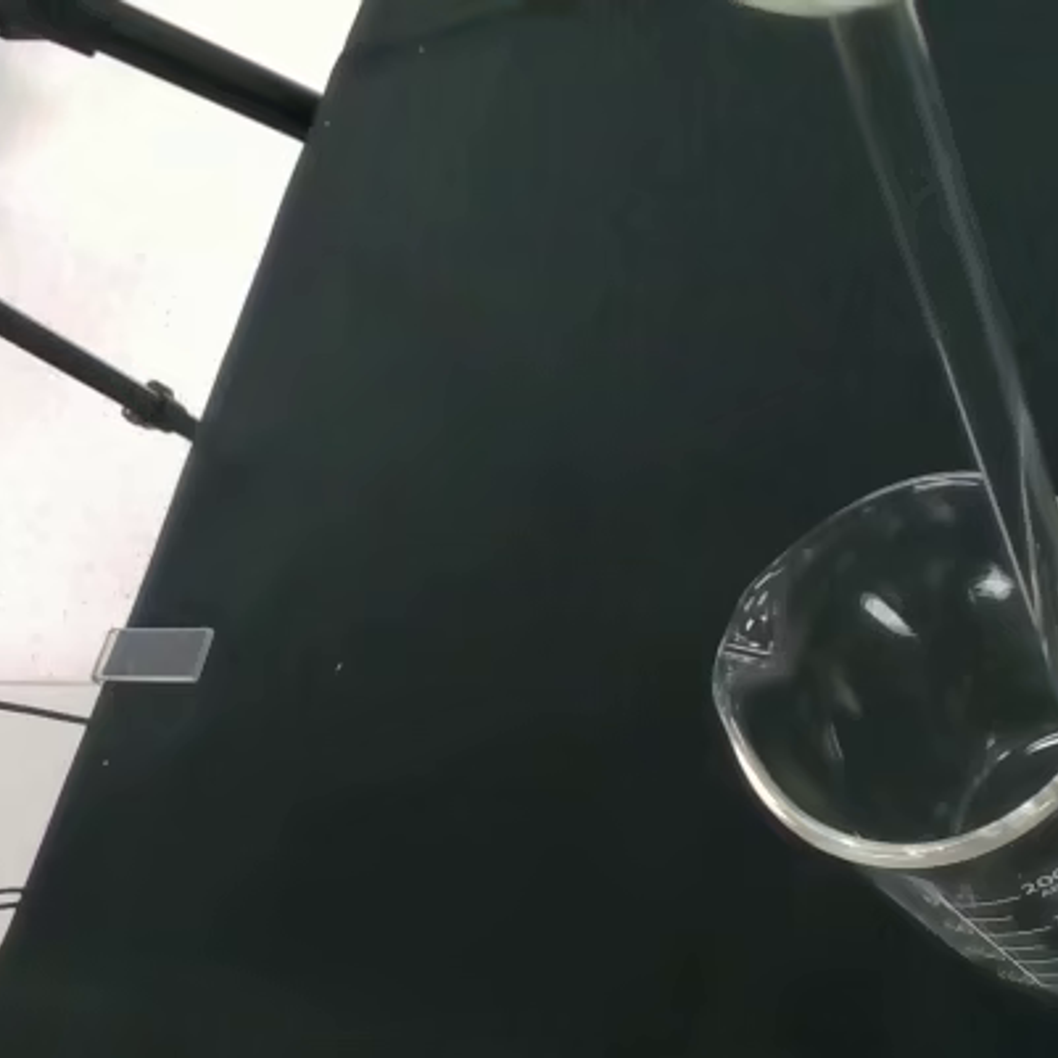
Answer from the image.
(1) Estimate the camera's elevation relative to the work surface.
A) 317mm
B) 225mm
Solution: A) 317mm
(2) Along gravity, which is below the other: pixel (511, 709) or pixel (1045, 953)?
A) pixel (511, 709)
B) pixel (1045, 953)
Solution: A) pixel (511, 709)
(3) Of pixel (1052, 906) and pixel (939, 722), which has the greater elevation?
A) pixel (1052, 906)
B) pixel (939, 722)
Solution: A) pixel (1052, 906)
